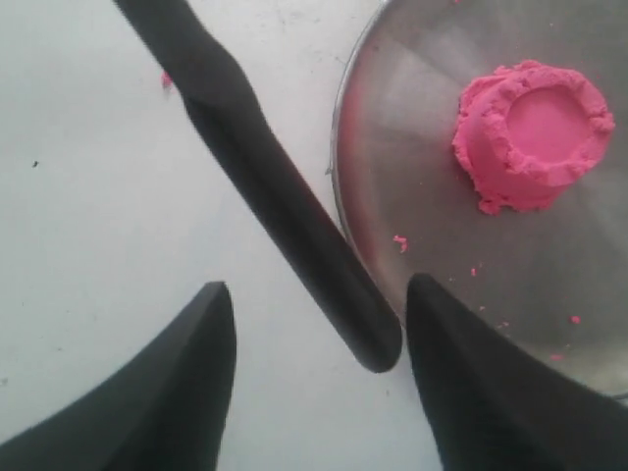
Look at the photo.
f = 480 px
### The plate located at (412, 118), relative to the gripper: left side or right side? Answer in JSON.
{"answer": "right"}

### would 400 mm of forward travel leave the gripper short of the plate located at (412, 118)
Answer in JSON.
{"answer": false}

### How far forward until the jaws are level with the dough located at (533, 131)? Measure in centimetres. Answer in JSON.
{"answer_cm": 14}

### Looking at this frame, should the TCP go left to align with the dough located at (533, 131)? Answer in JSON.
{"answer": false}

